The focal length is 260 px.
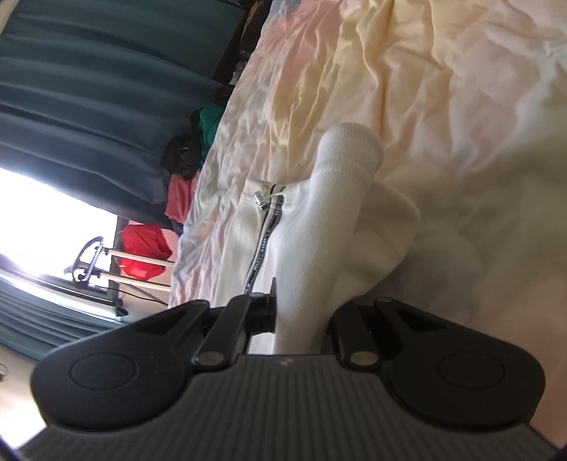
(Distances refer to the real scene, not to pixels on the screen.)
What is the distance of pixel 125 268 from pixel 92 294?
2.347 feet

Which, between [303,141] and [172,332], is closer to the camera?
[172,332]

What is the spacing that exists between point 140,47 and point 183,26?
0.299m

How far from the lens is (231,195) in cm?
42.5

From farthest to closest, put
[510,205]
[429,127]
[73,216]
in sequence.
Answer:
[73,216]
[429,127]
[510,205]

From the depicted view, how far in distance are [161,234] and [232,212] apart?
99.3cm

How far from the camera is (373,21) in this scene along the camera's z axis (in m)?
0.210

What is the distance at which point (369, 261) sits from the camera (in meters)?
0.093

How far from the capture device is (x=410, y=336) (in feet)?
0.207

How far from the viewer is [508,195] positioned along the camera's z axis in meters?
0.096

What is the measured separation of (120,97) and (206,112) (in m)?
0.687

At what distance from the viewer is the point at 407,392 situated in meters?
0.044

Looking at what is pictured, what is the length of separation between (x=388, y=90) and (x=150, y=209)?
1509 mm

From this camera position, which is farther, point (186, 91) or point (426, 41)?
point (186, 91)

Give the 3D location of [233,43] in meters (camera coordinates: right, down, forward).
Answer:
(-0.349, -1.117, 1.369)

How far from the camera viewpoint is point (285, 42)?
391 millimetres

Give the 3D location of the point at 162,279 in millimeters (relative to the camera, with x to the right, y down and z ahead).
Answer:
(-671, 315, 1270)

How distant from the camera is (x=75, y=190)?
3.885 ft

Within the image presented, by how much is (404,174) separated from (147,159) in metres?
1.563

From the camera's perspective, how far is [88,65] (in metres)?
1.018

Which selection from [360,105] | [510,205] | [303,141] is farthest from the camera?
[303,141]

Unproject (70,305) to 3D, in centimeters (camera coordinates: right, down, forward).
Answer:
(-156.4, 60.6, 133.8)
